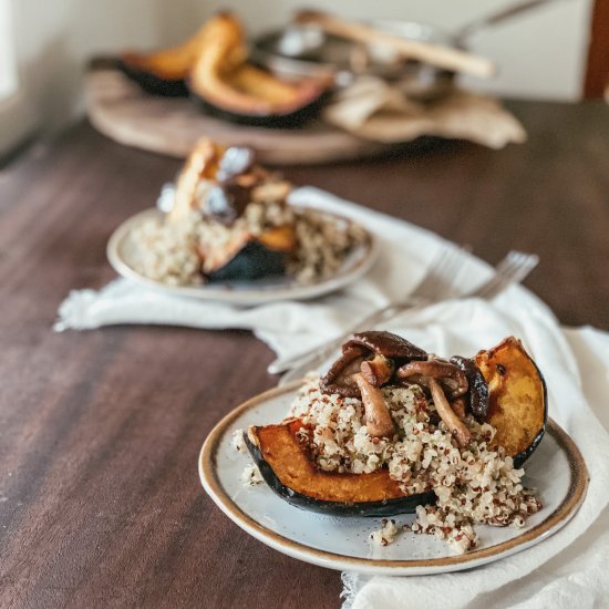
Question: hey which is further back, pixel <168, 328> or the acorn squash half at <379, 486>
Answer: pixel <168, 328>

Question: hey which is further back, the second plate of food at <238, 236> or the speckled stoneware plate at <355, 532>
Answer: the second plate of food

Question: hey which is further back, pixel <597, 152> or pixel <81, 447>
Answer: pixel <597, 152>

Question: Depth reading at the brown mushroom at <371, 353>?
Answer: about 0.771 metres

Question: Does pixel <358, 473> fall at a range of less than 0.3 metres from the camera? (yes/no)
Answer: no

Question: how far is the speckled stoneware plate at <355, 532> from the brown mushroom at <371, 353> in real life
Answer: about 0.093 metres

